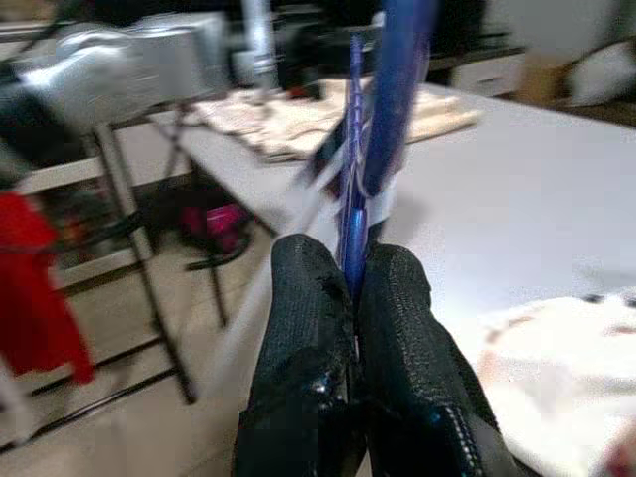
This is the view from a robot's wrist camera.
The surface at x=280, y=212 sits 50.1 centimetres from the camera.
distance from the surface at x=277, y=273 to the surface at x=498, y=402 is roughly 24.2 centimetres
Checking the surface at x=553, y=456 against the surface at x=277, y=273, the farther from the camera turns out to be the surface at x=553, y=456.
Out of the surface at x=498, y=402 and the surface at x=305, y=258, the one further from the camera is the surface at x=498, y=402.
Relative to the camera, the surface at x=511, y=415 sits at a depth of 25.4 centimetres.
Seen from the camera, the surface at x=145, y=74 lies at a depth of 26.2 centimetres.
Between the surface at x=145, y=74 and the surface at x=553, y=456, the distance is 34.5 centimetres.
